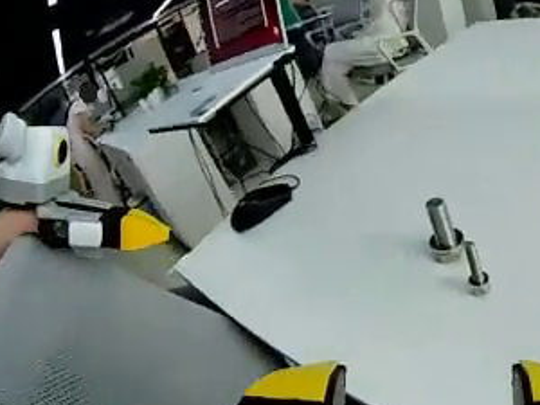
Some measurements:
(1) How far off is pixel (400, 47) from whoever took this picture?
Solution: Roughly 2344 millimetres.
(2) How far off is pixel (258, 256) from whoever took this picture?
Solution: Roughly 538 millimetres.
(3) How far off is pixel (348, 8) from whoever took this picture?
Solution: Roughly 3220 millimetres.
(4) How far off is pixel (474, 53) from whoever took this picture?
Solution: Roughly 810 millimetres.
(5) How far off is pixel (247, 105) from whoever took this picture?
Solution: Roughly 2847 millimetres.
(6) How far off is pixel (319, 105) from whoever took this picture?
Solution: Roughly 2905 millimetres.
